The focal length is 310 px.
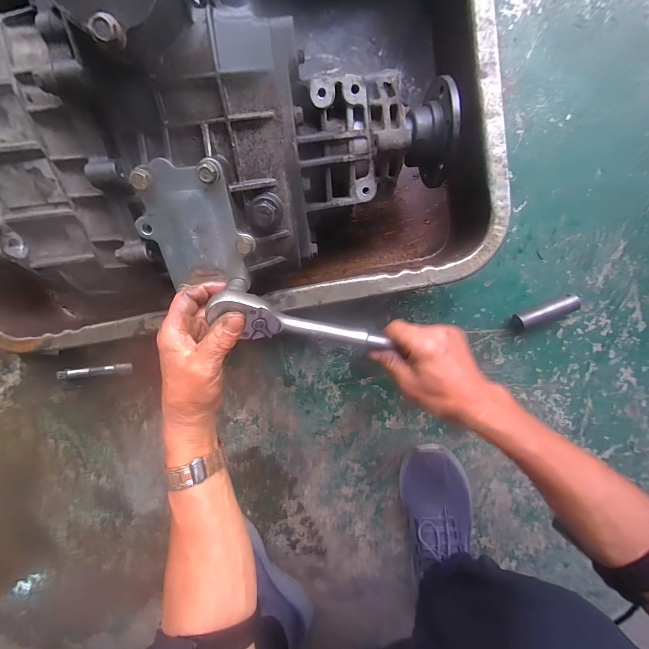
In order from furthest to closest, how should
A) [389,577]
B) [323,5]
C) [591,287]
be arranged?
1. [389,577]
2. [591,287]
3. [323,5]

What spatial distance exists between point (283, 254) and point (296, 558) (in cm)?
50.7

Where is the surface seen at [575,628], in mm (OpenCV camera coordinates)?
(165, 200, 203)

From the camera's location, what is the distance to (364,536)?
50.6cm

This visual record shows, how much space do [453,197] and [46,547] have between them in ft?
2.811

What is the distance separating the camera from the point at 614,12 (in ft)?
1.265

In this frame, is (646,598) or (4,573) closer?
(646,598)

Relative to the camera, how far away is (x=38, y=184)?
0.277 m

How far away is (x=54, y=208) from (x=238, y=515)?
333 mm

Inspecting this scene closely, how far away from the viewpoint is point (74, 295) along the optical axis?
48.3 cm

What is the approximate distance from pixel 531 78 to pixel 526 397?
437mm

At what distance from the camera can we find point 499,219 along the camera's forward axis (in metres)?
0.332

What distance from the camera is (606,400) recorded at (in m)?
0.465

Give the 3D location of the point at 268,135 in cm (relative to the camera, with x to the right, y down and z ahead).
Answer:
(-4.9, -16.5, 27.1)

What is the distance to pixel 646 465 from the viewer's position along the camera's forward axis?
1.574 ft

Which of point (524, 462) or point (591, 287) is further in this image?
point (591, 287)

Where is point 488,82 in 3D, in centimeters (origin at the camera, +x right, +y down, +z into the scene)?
(16.5, -24.3, 31.1)

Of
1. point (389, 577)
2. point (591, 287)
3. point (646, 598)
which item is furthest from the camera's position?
point (389, 577)

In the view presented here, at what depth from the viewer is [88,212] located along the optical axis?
0.289 m

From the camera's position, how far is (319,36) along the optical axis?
0.400 meters

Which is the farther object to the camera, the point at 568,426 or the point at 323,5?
the point at 568,426

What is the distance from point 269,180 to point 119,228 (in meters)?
0.150

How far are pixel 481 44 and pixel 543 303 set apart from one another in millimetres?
318
